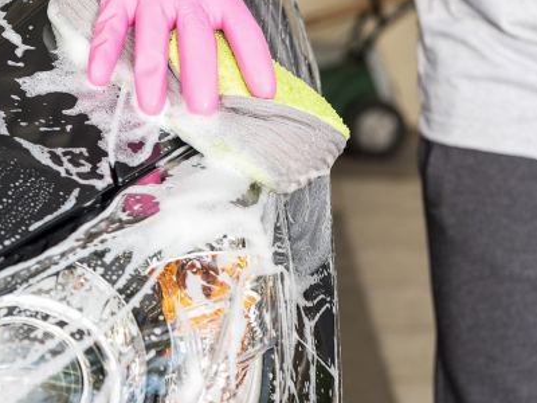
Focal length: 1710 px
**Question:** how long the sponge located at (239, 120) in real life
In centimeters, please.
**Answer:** I'd guess 22.5 cm.

